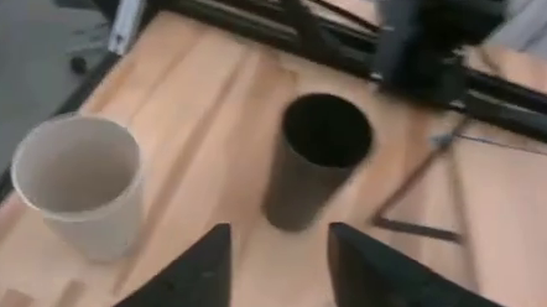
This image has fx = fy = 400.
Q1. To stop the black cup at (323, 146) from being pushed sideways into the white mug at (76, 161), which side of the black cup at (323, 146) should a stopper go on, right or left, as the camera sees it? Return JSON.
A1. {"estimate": "left"}

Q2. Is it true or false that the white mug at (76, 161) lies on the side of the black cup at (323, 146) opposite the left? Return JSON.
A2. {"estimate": "false"}

